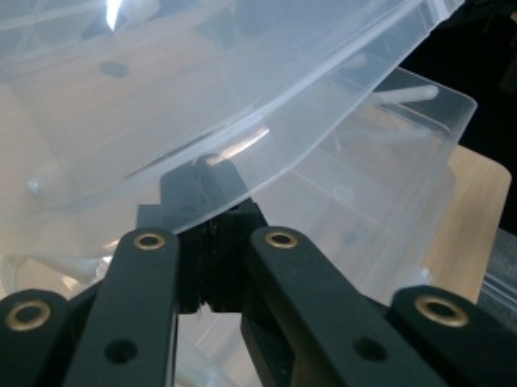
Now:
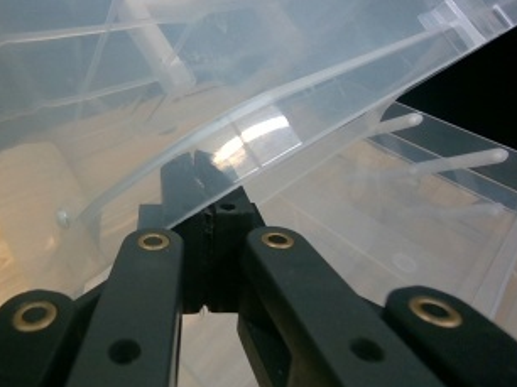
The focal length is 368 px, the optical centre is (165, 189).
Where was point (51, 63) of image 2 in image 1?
out of view
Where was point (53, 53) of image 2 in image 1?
out of view
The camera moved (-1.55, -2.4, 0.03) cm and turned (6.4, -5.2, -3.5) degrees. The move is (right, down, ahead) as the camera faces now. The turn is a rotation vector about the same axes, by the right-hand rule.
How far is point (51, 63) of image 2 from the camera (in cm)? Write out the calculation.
In image 1: out of view, so can't triangulate
Depth by eye ~ 13.8 cm
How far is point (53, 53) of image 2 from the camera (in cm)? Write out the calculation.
In image 1: out of view, so can't triangulate
Depth by eye ~ 13.6 cm
